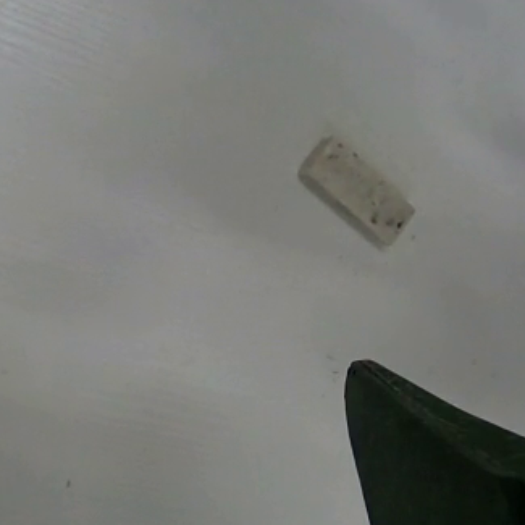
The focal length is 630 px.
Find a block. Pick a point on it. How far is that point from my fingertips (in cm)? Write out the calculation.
Where the fingertips would meet: pixel (151, 369), depth ≈ 14.9 cm
Block: pixel (356, 193), depth ≈ 27.0 cm
Ahead = object depth − fingertip depth = 27.0 − 14.9 = 12.1 cm
Right of the fingertips ≈ 8.3 cm
Down from the fingertips ≈ -6.2 cm
Distance = √(ahead² + right² + down²) = √(12.1² + 8.3² + (-6.2)²) = 15.9 cm
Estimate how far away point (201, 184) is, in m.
0.260
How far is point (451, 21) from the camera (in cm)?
28.2
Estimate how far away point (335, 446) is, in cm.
30.3
